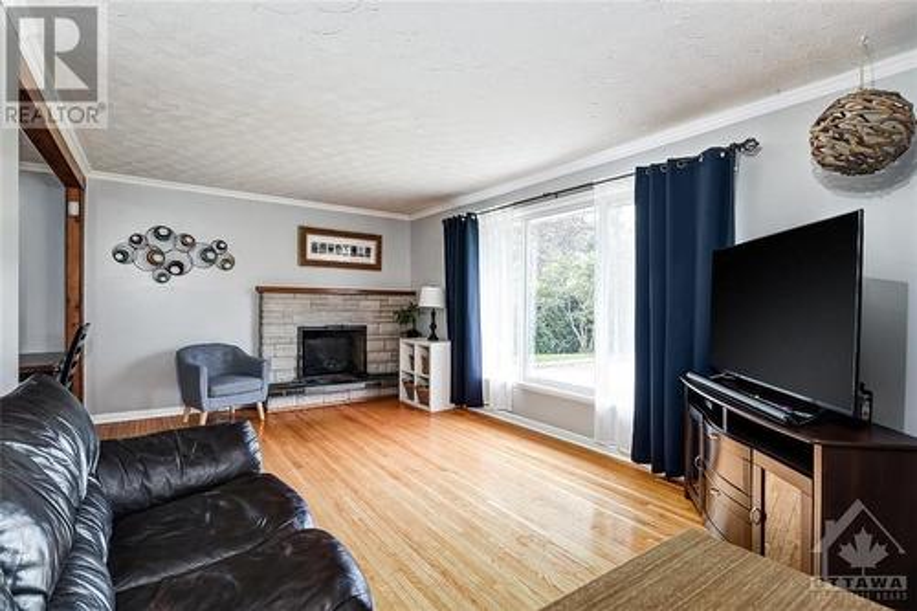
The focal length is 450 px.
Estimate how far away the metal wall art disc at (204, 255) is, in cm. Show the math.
Edges: (205, 243), (205, 268)
Actual size ~ 26.4 cm
Apparent size = 268 - 243 = 25 px
Distance from the camera = focal length * actual size / apparent size = 450 * 26.4 / 25 = 475.2 cm
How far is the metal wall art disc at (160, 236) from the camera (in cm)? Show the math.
Edges: (145, 235), (176, 235)
Actual size ~ 30.4 cm
Apparent size = 176 - 145 = 31 px
Distance from the camera = focal length * actual size / apparent size = 450 * 30.4 / 31 = 441.3 cm
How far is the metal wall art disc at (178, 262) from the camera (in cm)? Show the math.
Edges: (163, 266), (193, 266)
Actual size ~ 31.0 cm
Apparent size = 193 - 163 = 30 px
Distance from the camera = focal length * actual size / apparent size = 450 * 31.0 / 30 = 465.0 cm
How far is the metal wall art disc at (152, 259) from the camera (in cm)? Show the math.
Edges: (134, 259), (166, 259)
Actual size ~ 31.6 cm
Apparent size = 166 - 134 = 32 px
Distance from the camera = focal length * actual size / apparent size = 450 * 31.6 / 32 = 444.4 cm
